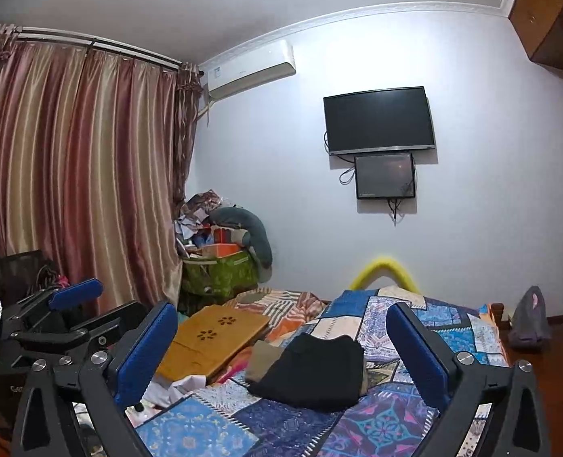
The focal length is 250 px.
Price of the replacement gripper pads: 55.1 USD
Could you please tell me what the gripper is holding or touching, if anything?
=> Nothing, it appears empty
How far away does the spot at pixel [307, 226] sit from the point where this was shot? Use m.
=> 1.88 m
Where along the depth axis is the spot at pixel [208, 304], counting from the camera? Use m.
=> 1.89 m
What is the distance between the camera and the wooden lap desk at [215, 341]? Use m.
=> 0.85 m
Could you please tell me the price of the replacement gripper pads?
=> The replacement gripper pads cost 55.1 USD.
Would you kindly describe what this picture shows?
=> Two robot grippers with blue pads reach toward a bed with a patchwork cover and folded dark cloth, in a room with striped curtains, a wall-mounted screen and an air conditioner.
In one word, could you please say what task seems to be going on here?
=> Tidying
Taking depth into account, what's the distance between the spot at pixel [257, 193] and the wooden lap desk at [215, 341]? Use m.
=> 1.41 m
